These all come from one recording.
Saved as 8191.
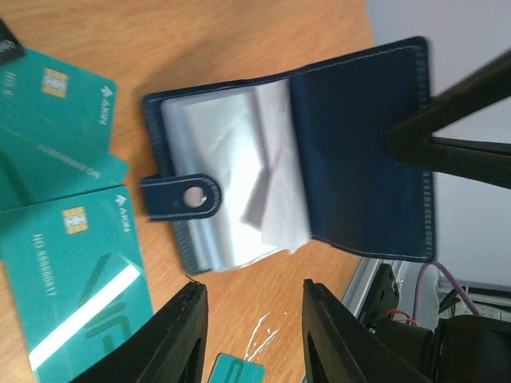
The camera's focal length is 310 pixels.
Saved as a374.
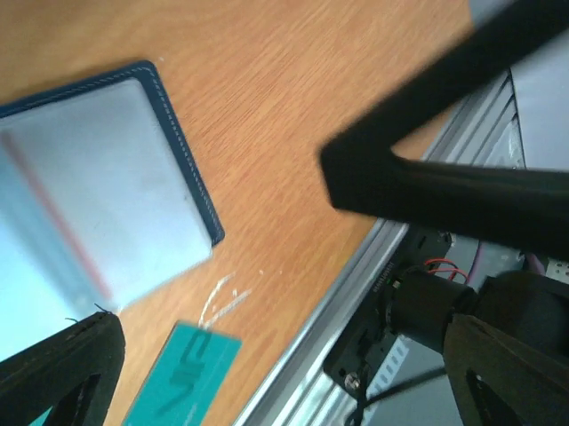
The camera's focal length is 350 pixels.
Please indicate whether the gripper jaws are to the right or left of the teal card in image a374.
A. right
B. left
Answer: A
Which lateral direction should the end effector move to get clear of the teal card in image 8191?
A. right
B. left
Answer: A
